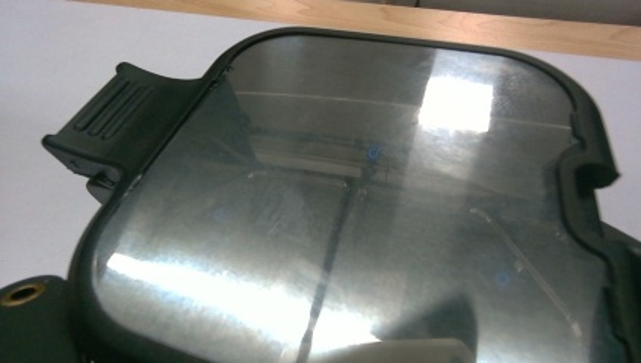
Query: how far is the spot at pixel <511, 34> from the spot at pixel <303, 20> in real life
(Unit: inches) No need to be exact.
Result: 6 in
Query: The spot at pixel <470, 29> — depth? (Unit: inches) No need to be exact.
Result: 10 in
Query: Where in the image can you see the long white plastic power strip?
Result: I don't see any long white plastic power strip in this image.
